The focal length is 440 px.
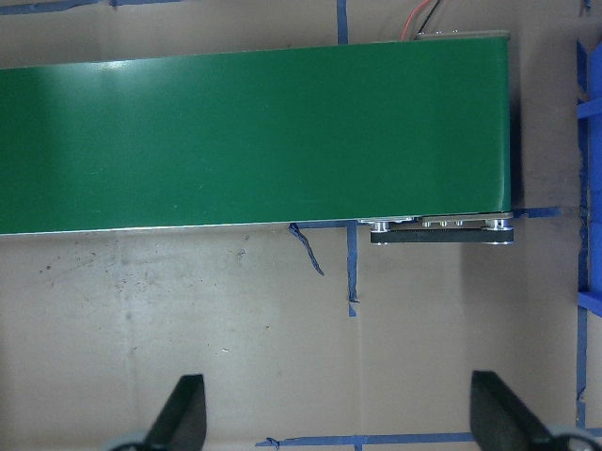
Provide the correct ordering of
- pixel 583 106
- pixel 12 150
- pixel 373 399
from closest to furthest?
1. pixel 12 150
2. pixel 583 106
3. pixel 373 399

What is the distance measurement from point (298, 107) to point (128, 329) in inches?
12.01

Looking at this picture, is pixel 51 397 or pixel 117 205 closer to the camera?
pixel 117 205

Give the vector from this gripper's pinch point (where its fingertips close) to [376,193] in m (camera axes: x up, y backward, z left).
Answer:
(0.086, -0.228, -0.054)

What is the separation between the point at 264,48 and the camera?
0.450 meters

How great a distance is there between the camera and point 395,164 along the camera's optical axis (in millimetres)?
386

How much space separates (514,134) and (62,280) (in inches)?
19.88

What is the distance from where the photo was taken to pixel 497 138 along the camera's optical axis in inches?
15.03

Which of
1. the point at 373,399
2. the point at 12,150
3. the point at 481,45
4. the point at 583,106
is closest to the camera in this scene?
the point at 481,45

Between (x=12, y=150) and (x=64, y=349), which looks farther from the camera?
(x=64, y=349)

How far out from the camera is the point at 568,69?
438mm

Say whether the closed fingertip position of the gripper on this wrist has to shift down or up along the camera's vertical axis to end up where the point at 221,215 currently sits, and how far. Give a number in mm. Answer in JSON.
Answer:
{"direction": "up", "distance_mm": 67}

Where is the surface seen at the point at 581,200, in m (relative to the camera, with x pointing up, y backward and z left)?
(0.026, -0.449, -0.287)

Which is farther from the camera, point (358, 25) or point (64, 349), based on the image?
point (64, 349)

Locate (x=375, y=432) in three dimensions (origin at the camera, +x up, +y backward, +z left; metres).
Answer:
(-0.228, -0.480, -0.080)

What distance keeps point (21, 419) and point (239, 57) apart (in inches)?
18.52

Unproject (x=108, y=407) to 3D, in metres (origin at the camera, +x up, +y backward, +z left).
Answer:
(-0.205, -0.492, 0.219)

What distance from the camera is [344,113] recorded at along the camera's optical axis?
38.4 centimetres

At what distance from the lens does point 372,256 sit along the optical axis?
1.522 feet

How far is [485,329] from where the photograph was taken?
0.465 meters

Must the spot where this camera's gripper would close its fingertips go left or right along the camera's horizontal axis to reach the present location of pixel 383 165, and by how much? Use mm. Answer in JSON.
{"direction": "right", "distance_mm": 59}

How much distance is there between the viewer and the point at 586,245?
45.2 cm

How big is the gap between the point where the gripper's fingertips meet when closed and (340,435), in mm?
367

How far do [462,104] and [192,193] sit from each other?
25.0cm

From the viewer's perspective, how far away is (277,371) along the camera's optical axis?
0.479 metres

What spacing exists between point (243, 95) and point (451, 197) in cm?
20.5

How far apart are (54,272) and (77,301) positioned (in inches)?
1.58
